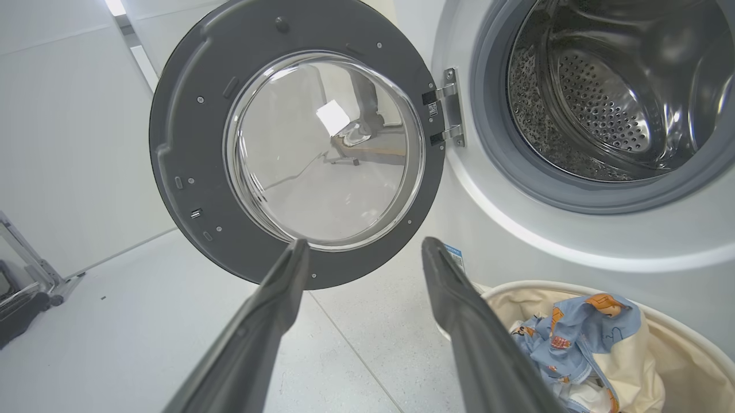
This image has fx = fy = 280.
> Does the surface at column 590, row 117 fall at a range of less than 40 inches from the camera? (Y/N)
Y
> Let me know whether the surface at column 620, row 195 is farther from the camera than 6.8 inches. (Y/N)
Y
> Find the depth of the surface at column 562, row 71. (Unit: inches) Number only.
23.9
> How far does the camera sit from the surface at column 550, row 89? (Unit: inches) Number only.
23.2
